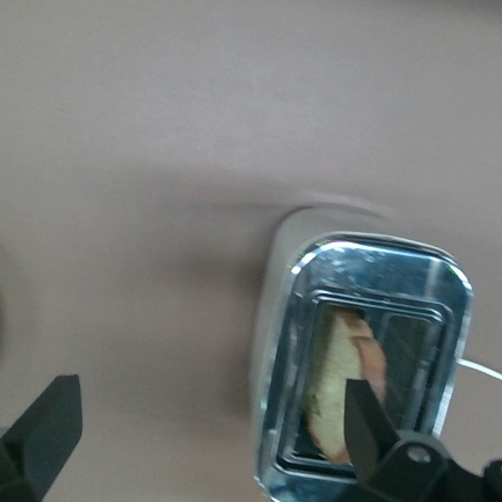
the bread sideways distance from gripper (inches; count right as positive) = 3.5
fingertips to the bread along approach axis (inches) = 6.5
